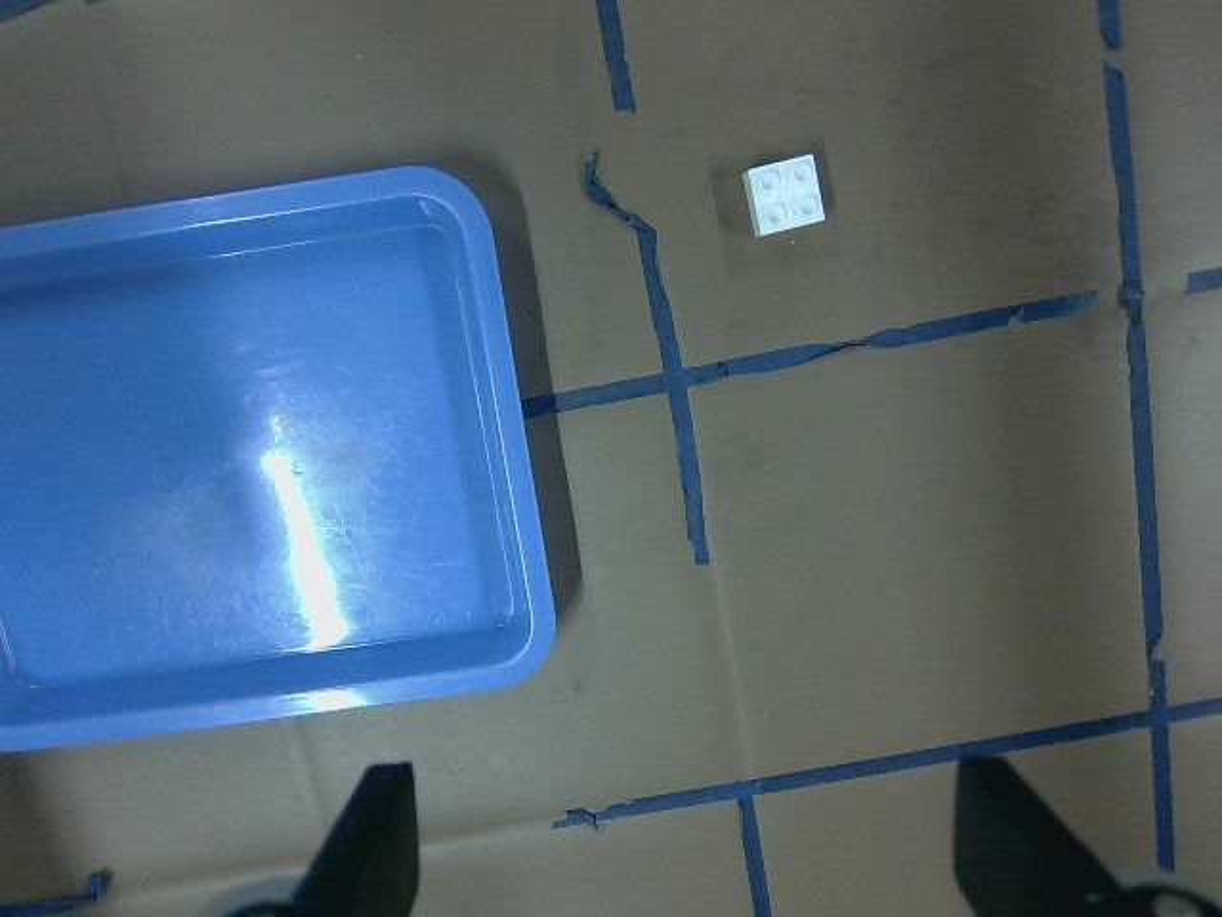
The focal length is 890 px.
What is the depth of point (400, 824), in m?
0.136
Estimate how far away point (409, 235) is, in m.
0.447
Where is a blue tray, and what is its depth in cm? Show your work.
Pixel: (270, 514)
Opposite edges: (212, 196), (281, 715)
Apparent size = √((281 − 212)² + (715 − 196)²) = 524 px
Real size ≈ 26.4 cm
Depth = focal length × real size ÷ apparent size = 890 × 26.4 ÷ 524 = 44.8 cm
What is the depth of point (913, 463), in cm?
47.3
